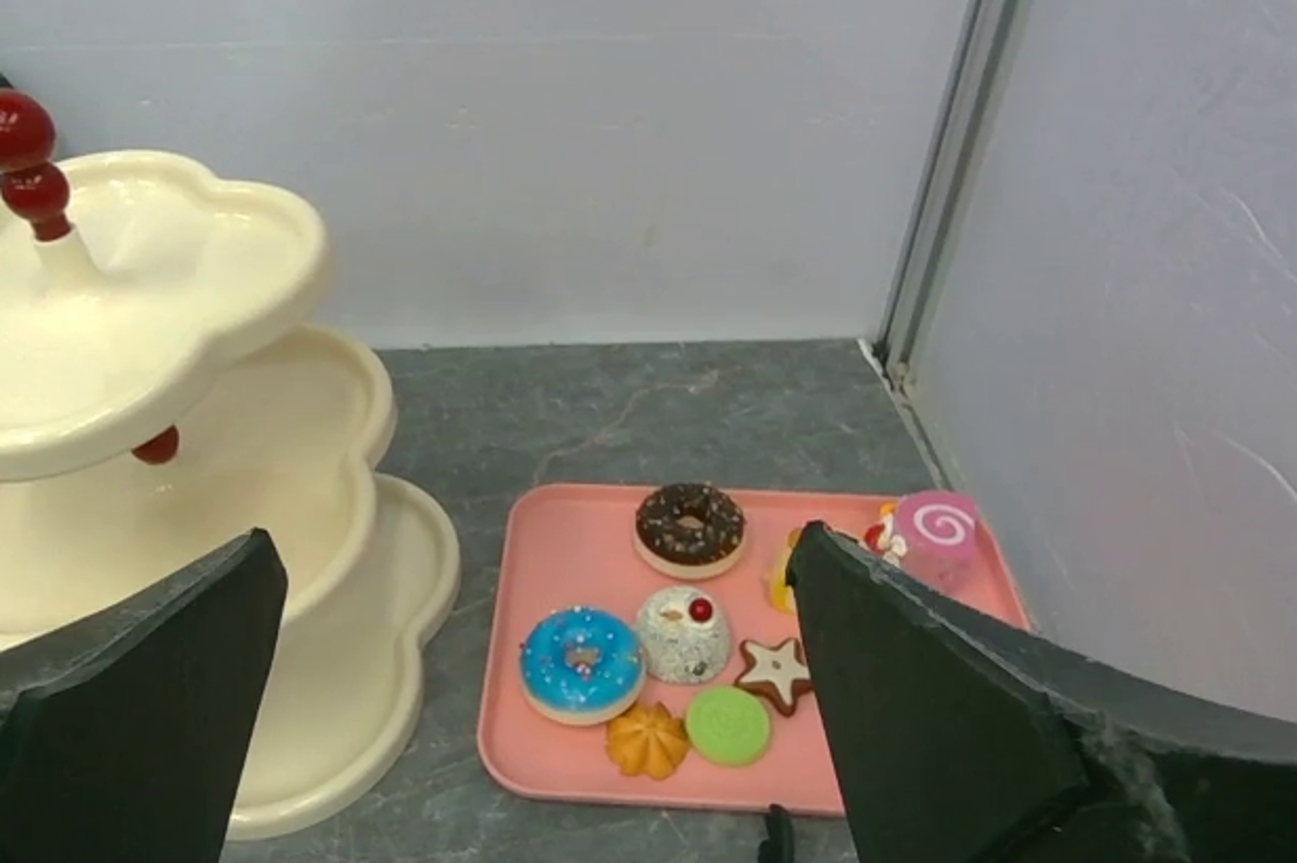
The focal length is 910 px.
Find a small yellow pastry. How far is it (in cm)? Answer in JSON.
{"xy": [645, 735], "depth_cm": 46.7}
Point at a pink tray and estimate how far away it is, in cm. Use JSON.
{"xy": [571, 563], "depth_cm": 56.9}
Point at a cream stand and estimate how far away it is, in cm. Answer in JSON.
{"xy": [81, 331], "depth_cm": 35.3}
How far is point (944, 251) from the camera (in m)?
0.69
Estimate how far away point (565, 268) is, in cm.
73.6
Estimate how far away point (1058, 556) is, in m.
0.54
